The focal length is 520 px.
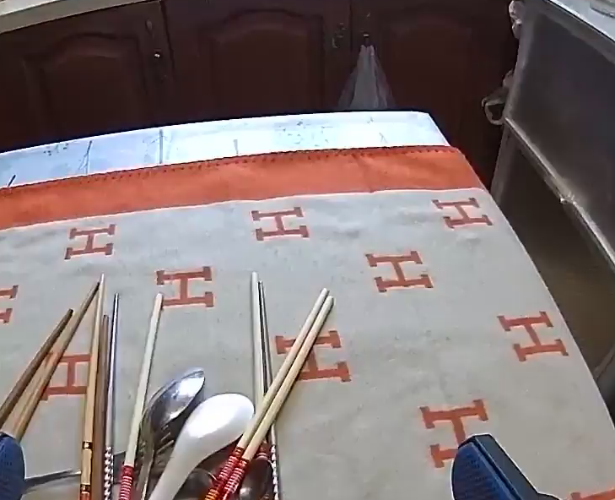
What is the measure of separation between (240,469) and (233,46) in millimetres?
880

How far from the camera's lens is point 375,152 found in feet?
1.804

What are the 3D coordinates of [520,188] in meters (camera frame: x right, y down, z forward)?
(0.483, -0.143, 1.094)

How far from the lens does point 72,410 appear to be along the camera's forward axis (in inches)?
12.43

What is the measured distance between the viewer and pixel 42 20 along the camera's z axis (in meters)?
0.848

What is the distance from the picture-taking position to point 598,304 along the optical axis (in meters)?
0.827

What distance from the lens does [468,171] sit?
53.4 cm

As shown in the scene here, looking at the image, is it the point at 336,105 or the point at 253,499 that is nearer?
the point at 253,499

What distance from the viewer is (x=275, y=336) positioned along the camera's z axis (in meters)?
0.368

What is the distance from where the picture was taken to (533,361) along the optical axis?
35.2 cm

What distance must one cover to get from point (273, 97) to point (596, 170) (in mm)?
651

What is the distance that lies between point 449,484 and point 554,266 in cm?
82.8

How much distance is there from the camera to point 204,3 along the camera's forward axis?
0.904 meters

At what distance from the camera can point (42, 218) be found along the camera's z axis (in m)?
0.473

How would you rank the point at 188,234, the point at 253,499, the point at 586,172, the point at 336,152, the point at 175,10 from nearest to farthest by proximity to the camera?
1. the point at 253,499
2. the point at 188,234
3. the point at 336,152
4. the point at 586,172
5. the point at 175,10

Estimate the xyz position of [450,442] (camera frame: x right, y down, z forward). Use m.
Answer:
(0.094, 0.120, 0.306)

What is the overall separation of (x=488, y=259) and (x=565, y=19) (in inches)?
25.11

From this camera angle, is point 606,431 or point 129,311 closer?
point 606,431

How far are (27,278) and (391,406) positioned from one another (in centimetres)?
32.5

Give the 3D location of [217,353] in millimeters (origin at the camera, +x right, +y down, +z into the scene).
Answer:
(-63, 73, 357)

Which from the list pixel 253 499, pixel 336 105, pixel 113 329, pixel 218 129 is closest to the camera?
pixel 253 499

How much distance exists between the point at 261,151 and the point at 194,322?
24.9cm
